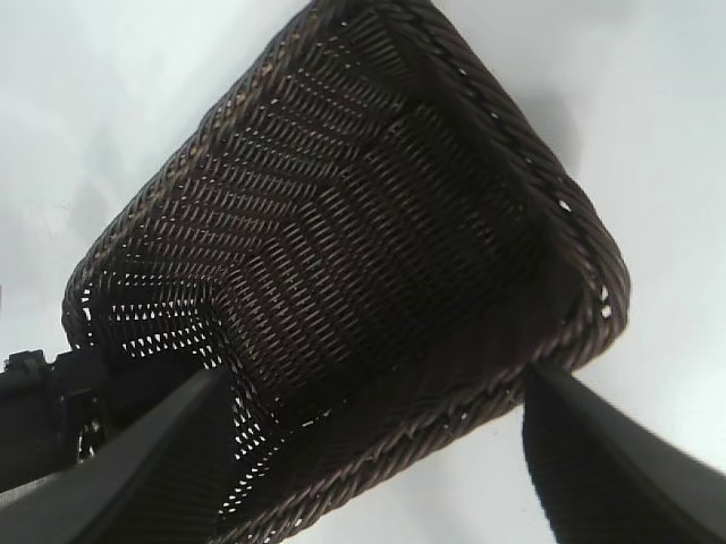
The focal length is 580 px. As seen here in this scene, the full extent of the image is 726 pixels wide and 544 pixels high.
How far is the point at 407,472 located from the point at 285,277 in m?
0.139

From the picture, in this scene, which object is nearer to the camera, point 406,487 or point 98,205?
point 406,487

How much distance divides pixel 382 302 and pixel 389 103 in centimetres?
11.2

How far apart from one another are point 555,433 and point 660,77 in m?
0.247

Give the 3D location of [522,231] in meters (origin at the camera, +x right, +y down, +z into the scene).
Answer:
(0.080, -0.014, 0.298)

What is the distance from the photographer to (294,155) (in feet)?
1.066

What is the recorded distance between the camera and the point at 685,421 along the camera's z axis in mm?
287

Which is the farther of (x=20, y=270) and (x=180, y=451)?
(x=20, y=270)

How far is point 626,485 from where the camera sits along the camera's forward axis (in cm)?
7.9

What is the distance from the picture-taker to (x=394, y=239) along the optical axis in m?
0.333

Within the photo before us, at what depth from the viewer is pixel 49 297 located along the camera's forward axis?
48.7 centimetres

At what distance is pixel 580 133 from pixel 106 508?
0.955ft

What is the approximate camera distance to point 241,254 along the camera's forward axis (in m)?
0.372

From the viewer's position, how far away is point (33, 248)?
495mm

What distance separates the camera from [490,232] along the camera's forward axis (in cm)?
30.8

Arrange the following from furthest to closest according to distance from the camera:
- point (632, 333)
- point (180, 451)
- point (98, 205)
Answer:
point (98, 205), point (632, 333), point (180, 451)

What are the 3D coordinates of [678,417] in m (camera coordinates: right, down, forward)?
(0.153, 0.078, 0.288)
